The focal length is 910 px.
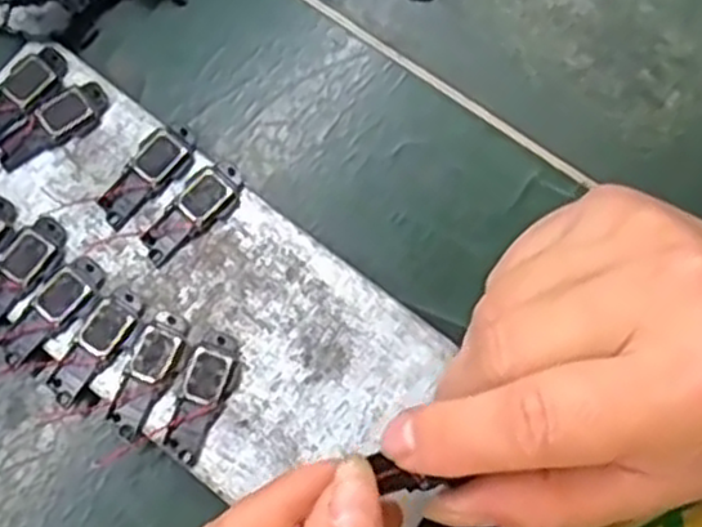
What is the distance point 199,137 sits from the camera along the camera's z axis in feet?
1.00

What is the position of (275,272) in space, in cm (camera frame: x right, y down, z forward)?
(-2.4, 0.3, 28.5)

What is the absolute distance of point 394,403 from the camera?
10.79 inches

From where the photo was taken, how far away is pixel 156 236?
0.29m

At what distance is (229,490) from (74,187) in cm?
10.9

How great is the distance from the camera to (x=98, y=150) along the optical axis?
0.30 metres

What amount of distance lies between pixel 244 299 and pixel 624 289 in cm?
12.3

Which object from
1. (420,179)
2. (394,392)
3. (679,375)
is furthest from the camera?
(420,179)

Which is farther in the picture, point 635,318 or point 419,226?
point 419,226

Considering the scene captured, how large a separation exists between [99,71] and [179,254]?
73 mm

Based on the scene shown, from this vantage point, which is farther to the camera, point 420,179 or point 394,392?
point 420,179

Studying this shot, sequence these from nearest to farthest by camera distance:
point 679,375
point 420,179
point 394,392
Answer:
point 679,375 → point 394,392 → point 420,179

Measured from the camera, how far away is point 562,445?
0.637 ft

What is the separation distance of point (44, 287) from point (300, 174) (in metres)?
0.09

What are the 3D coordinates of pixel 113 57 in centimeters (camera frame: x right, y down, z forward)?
(-8.2, -7.1, 31.3)

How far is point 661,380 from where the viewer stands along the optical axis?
192mm

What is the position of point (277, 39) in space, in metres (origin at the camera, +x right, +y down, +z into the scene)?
(-0.025, -0.077, 0.315)

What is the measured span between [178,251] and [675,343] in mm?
156

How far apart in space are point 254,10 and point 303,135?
5.0cm

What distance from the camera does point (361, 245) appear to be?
29.6cm

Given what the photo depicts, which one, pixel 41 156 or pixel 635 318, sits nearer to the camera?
pixel 635 318

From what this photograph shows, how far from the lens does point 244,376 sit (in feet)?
0.91

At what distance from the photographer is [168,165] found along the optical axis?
29.1cm
